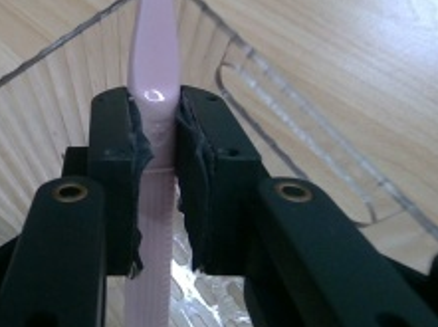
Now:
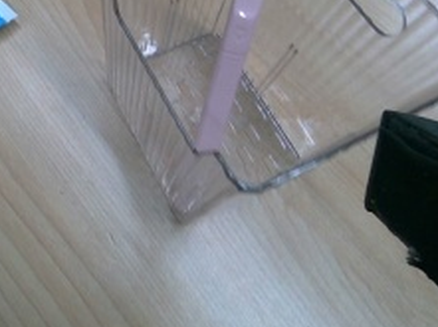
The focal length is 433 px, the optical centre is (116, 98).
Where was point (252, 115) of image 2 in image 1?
hidden
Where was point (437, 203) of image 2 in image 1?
on the gripper
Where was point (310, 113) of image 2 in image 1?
hidden
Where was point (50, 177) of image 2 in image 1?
out of view
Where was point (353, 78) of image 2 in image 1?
hidden
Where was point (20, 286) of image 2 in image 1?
out of view
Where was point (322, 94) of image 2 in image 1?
hidden
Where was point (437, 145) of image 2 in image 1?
on the gripper
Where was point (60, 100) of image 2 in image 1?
out of view
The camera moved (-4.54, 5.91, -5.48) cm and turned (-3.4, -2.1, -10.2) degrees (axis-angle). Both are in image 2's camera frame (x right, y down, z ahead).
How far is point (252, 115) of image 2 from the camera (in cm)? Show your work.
In image 1: hidden, so can't triangulate
Depth ≈ 24.9 cm
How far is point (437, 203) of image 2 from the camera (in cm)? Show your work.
In image 1: it moves with the camera, so can't triangulate
Depth ≈ 6.9 cm
